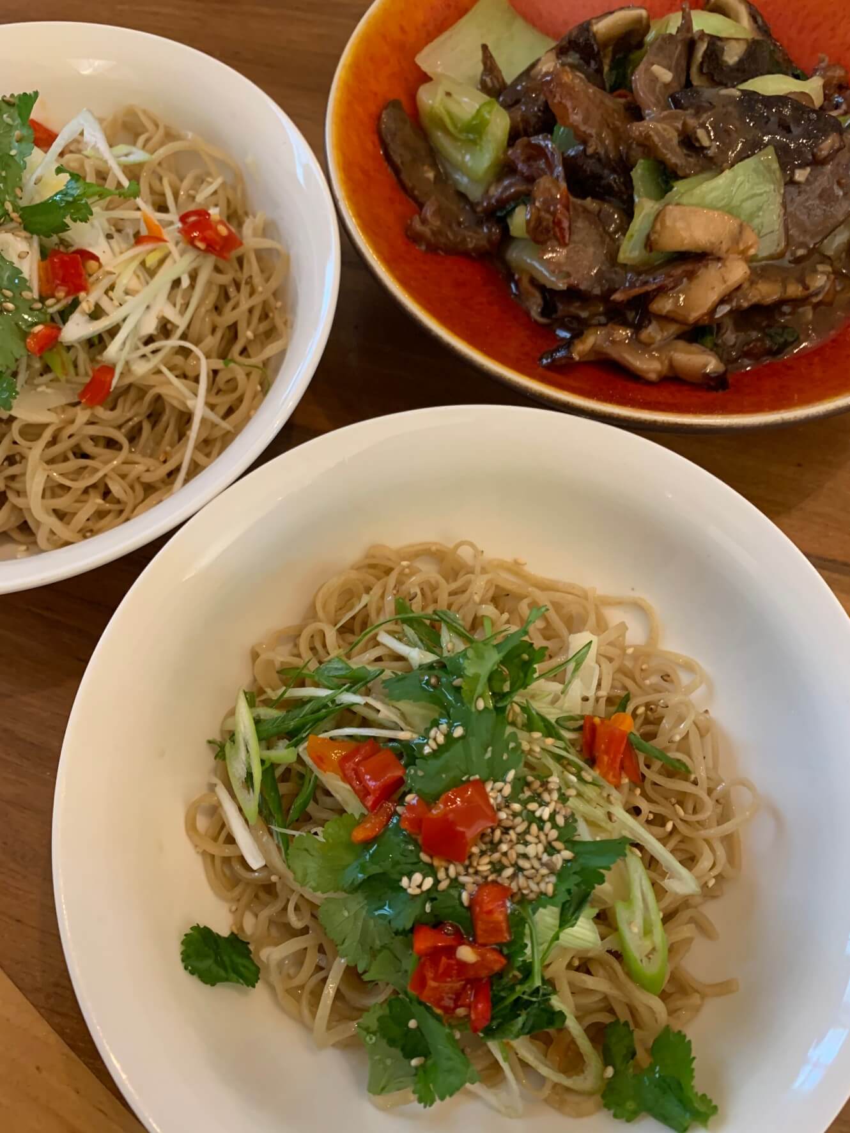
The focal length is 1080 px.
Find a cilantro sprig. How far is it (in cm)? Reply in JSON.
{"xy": [69, 204], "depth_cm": 35.2}
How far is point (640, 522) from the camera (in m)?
0.337
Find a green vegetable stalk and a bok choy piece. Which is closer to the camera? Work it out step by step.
Green vegetable stalk: at (641, 930), depth ≈ 28.8 cm
Bok choy piece: at (725, 196), depth ≈ 35.9 cm
Depths: 28.8 < 35.9
Closer: green vegetable stalk
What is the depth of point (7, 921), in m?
0.318
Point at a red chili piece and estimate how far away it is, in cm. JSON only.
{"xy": [458, 822], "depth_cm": 27.2}
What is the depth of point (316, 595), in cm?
34.3
